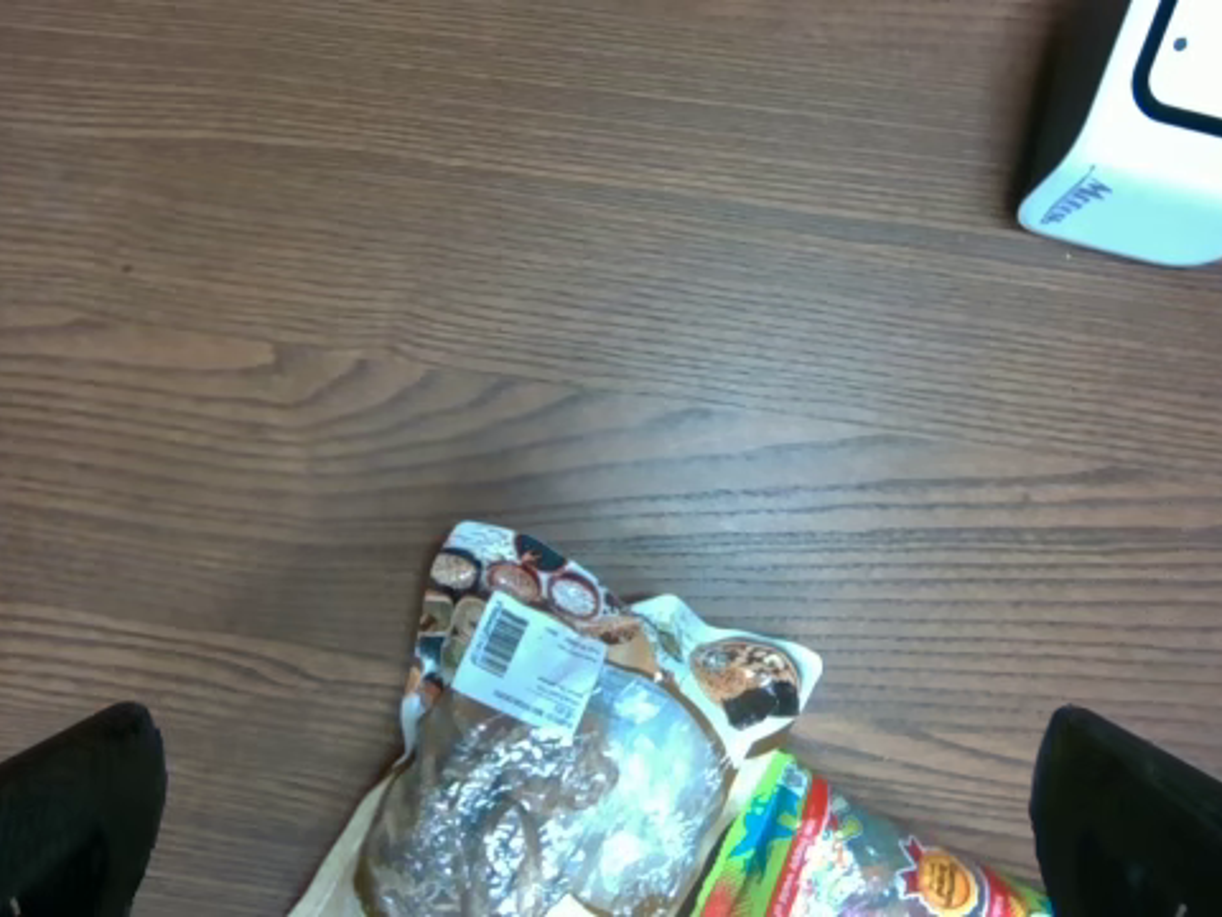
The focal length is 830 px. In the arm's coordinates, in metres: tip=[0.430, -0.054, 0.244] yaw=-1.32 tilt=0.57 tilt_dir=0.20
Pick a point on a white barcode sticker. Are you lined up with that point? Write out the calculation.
White barcode sticker: pixel (535, 655)
Spot straight below the gripper: (567, 613)
Error right in the image ≈ -0.012 m
Error up in the image ≈ -0.015 m
Image right, in the arm's axes = (cos(yaw), sin(yaw)) = (cos(-1.32), sin(-1.32)) = (0.248, -0.969)
Image up, in the arm's axes = (-sin(yaw), cos(yaw)) = (0.969, 0.248)
Move = error right * image right + error up * image up = -0.012 * (0.248, -0.969) + (-0.015) * (0.969, 0.248) = (-0.018, 0.008) m
Goal = tip + move = (0.430, -0.054) + (-0.018, 0.008) = (0.412, -0.046) m
Length of the move = sqrt((-0.018)^2 + 0.008^2) = 0.01970 m
Lined up (within 0.02 m)? 0.01970 < 0.02, so yes
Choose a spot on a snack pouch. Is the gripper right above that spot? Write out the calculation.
Snack pouch: pixel (609, 780)
Spot straight below the gripper: (567, 613)
Error right in the image ≈ 0.016 m
Error up in the image ≈ -0.060 m
Image right, in the arm's axes = (cos(yaw), sin(yaw)) = (cos(-1.32), sin(-1.32)) = (0.248, -0.969)
Image up, in the arm's axes = (-sin(yaw), cos(yaw)) = (0.969, 0.248)
Move = error right * image right + error up * image up = 0.016 * (0.248, -0.969) + (-0.060) * (0.969, 0.248) = (-0.054, -0.030) m
Goal = tip + move = (0.430, -0.054) + (-0.054, -0.030) = (0.376, -0.084) m
Length of the move = sqrt((-0.054)^2 + (-0.030)^2) = 0.062 m
Lined up (within 0.02 m)? 0.062 >= 0.02, so no
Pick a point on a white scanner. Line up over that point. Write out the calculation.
White scanner: pixel (1195, 128)
Spot straight below the gripper: (567, 613)
Error right in the image ≈ 0.224 m
Error up in the image ≈ 0.178 m
Image right, in the arm's axes = (cos(yaw), sin(yaw)) = (cos(-1.32), sin(-1.32)) = (0.248, -0.969)
Image up, in the arm's axes = (-sin(yaw), cos(yaw)) = (0.969, 0.248)
Move = error right * image right + error up * image up = 0.224 * (0.248, -0.969) + 0.178 * (0.969, 0.248) = (0.228, -0.173) m
Goal = tip + move = (0.430, -0.054) + (0.228, -0.173) = (0.658, -0.227) m
Length of the move = sqrt(0.228^2 + (-0.173)^2) = 0.286 m
Lined up already (within 0.02 m)? 0.286 >= 0.02, so no
